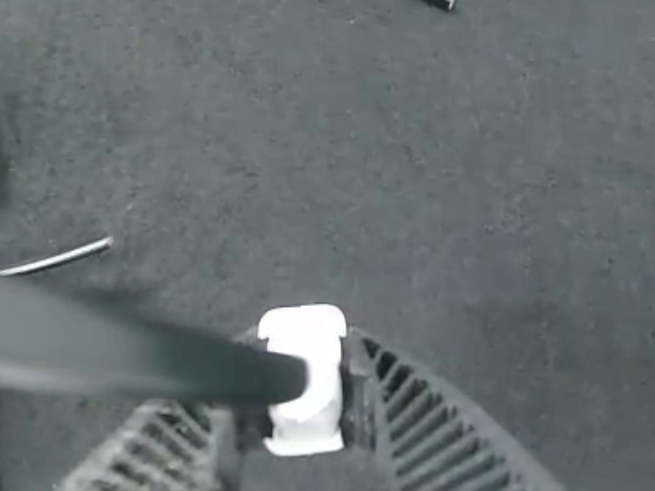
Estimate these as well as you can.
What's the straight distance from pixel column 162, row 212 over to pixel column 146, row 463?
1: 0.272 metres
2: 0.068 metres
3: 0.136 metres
3
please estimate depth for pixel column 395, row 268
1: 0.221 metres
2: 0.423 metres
1
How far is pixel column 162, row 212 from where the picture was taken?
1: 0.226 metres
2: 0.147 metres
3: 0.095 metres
1
